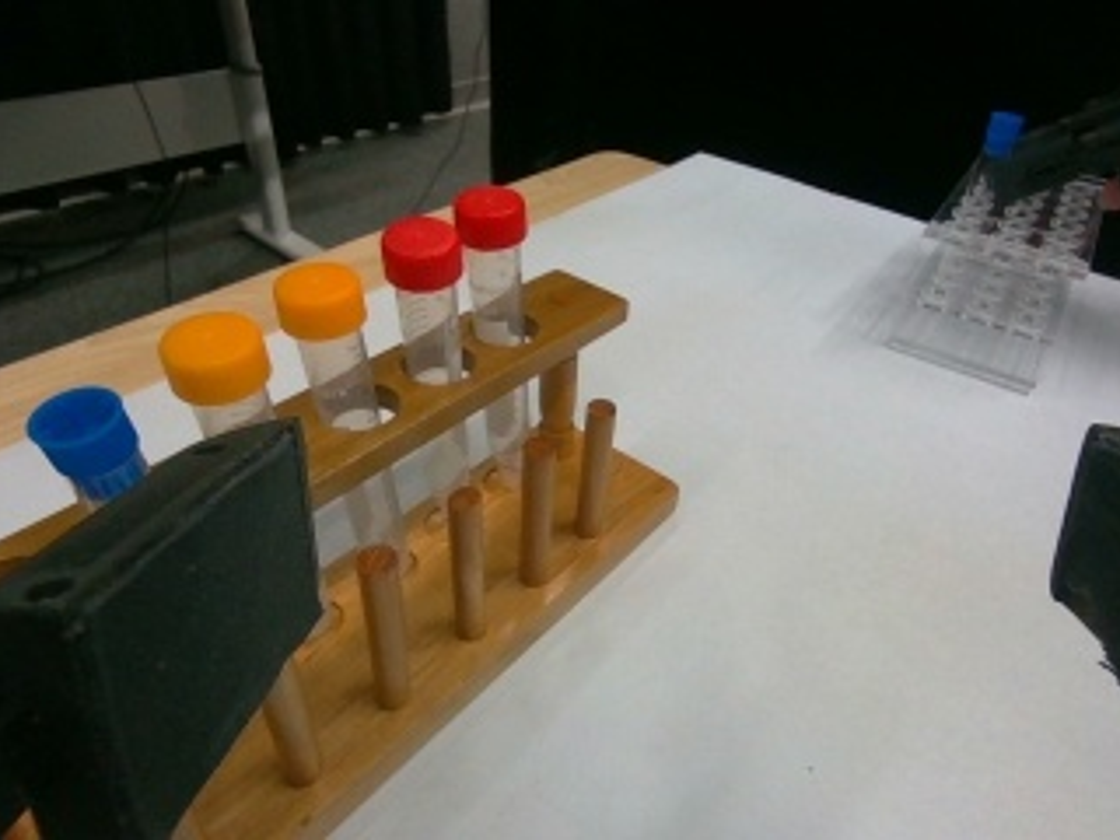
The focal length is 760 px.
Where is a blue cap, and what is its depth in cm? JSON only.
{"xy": [78, 428], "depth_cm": 14.3}
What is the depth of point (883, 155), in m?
1.007
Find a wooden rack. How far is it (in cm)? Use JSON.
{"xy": [250, 803], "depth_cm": 19.3}
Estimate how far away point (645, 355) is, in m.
0.405
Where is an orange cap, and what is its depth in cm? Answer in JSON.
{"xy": [211, 348], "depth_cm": 15.9}
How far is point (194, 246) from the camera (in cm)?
177.0
